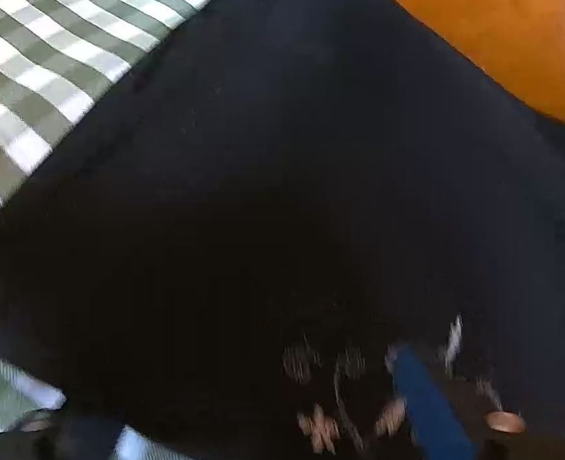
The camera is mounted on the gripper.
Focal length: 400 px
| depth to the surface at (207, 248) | 13.1 centimeters |
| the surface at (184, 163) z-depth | 14.3 centimeters |
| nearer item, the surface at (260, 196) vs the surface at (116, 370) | the surface at (116, 370) |
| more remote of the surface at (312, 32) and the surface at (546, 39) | the surface at (546, 39) |
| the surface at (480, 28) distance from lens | 34.6 centimeters |
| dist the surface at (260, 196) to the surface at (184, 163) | 3.1 centimeters |
